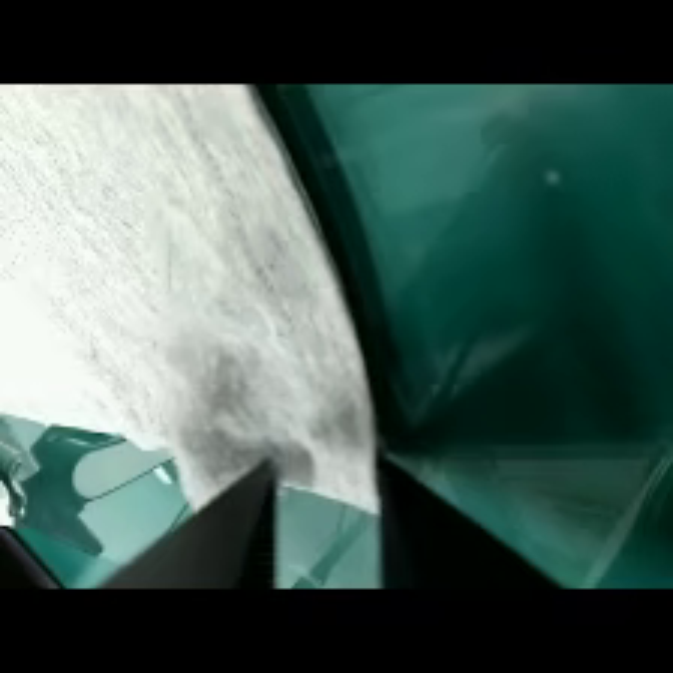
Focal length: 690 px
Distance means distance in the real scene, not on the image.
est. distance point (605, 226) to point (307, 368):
8.1 cm
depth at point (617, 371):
13.1 cm
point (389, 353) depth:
16.0 cm
